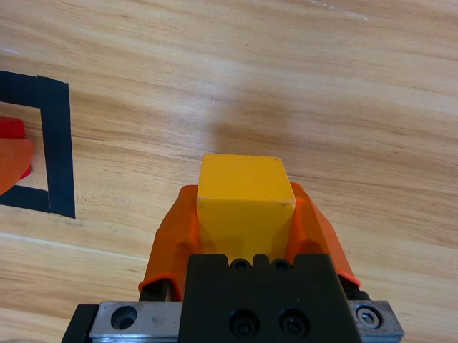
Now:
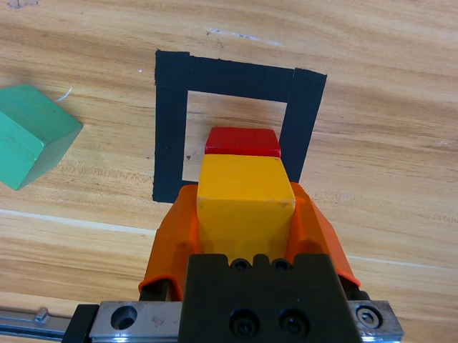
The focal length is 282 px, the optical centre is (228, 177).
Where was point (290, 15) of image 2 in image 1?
[17, 25]
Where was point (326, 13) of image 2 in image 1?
[49, 25]
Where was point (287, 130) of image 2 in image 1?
[48, 134]
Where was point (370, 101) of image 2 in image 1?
[115, 110]
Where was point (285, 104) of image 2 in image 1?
[38, 110]
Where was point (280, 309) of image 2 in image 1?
on the gripper
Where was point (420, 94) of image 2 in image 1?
[160, 105]
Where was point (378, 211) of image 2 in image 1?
[157, 216]
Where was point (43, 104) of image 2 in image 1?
out of view
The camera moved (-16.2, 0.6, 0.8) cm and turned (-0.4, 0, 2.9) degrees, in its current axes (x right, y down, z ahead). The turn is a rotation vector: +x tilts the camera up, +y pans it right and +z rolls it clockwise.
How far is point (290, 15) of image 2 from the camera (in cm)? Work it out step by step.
Same point in image 1: (17, 25)
Lens distortion: small
With the camera's turn undone = (17, 25) rotated by (0.4, 0, -2.9) degrees = (9, 33)
Parallax in x = 9 - 290 = -281 px
Pixels from centre = 9 - 228 = -219 px
Depth = (focal length * move right - pixels from centre * move ahead) / parallax = (282 * (-16.2) - (-219) * 0.8) / (-281) = (-4568.4 - (-175.2)) / (-281) = -4393.2 / (-281) = 15.6 cm
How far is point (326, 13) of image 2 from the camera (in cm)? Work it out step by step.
Same point in image 1: (49, 25)
Lens distortion: small
With the camera's turn undone = (49, 25) rotated by (0.4, 0, -2.9) degrees = (41, 32)
Parallax in x = 41 - 326 = -285 px
Pixels from centre = 41 - 228 = -187 px
Depth = (focal length * move right - pixels from centre * move ahead) / parallax = (282 * (-16.2) - (-187) * 0.8) / (-285) = (-4568.4 - (-149.6)) / (-285) = -4418.8 / (-285) = 15.5 cm
